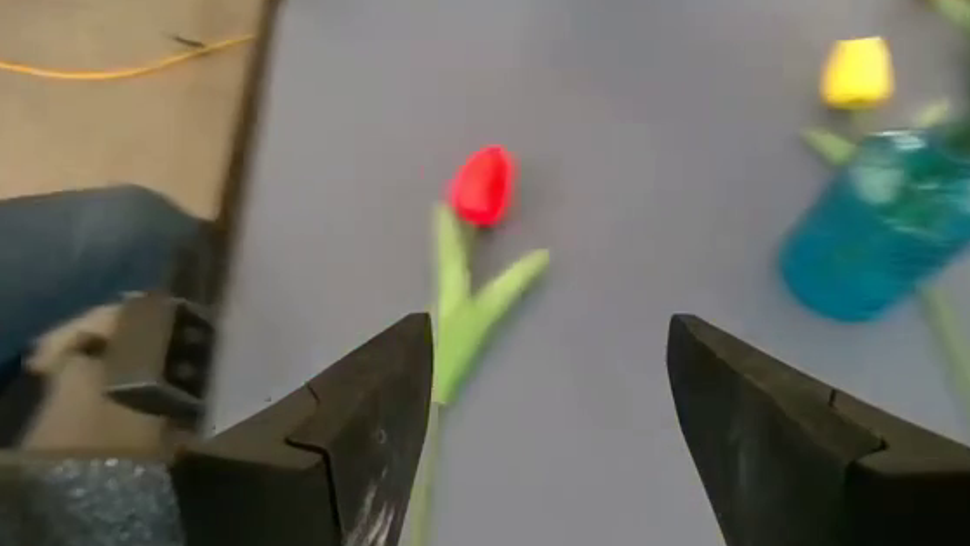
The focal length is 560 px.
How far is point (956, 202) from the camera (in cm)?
22.5
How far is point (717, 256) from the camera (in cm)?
31.8
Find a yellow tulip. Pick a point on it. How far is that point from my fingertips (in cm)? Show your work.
Where the fingertips would meet: at (558, 339), depth ≈ 10.9 cm
Yellow tulip: at (859, 84), depth ≈ 35.1 cm
Ahead = object depth - fingertip depth = 35.1 - 10.9 = 24.2 cm
Right of the fingertips ≈ 21.4 cm
Down from the fingertips ≈ -11.9 cm
Total distance = √(ahead² + right² + down²) = √(24.2² + 21.4² + (-11.9)²) = 34.4 cm
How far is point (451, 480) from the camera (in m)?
0.258
